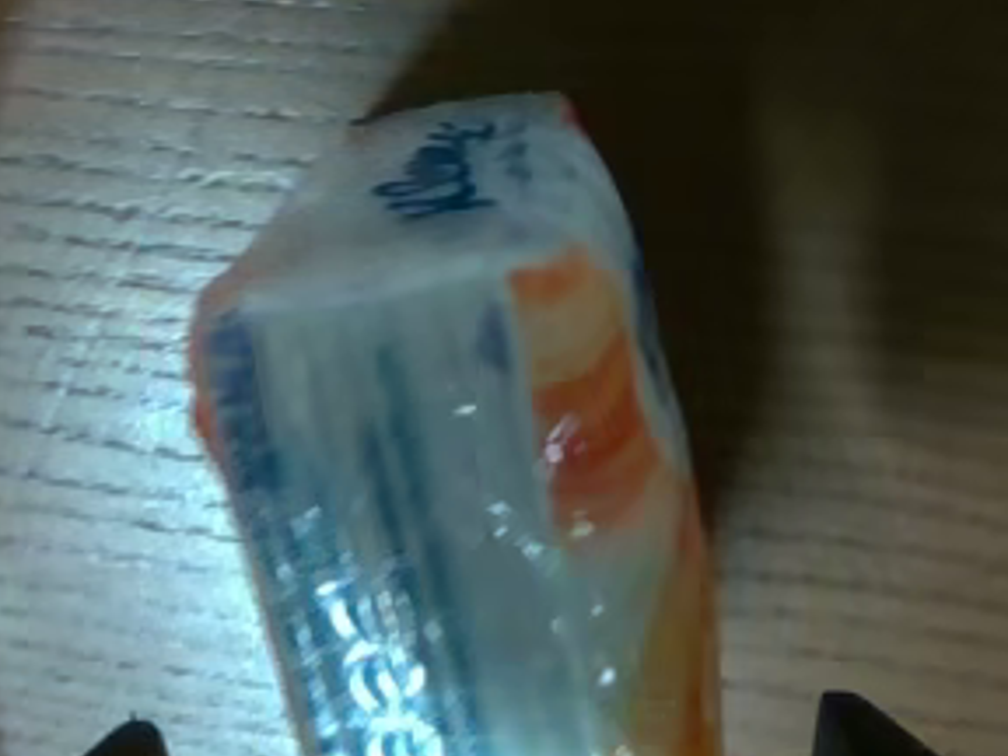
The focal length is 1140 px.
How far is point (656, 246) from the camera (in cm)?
11.6
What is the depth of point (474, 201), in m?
0.079
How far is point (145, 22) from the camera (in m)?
0.112
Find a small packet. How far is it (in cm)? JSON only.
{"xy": [432, 383], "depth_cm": 7.1}
